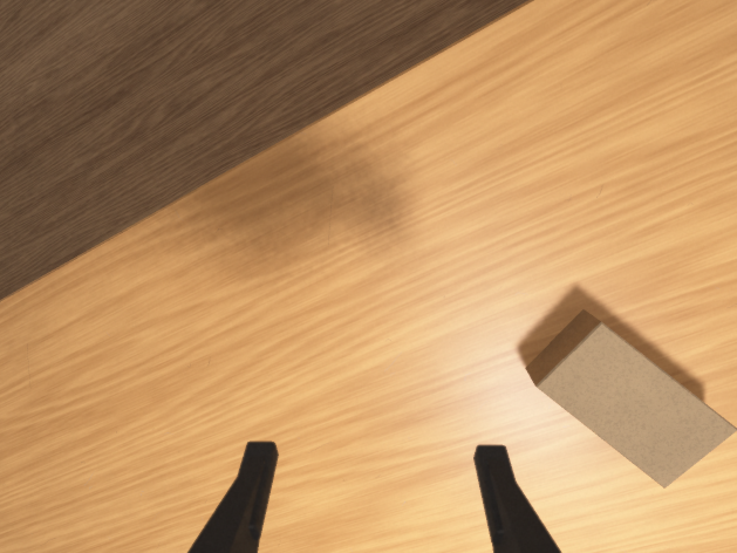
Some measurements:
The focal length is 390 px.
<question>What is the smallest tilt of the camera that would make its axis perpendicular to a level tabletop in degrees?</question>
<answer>14</answer>
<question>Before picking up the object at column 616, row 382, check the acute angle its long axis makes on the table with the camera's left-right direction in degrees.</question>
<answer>38</answer>
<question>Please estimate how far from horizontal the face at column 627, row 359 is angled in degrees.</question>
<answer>0</answer>
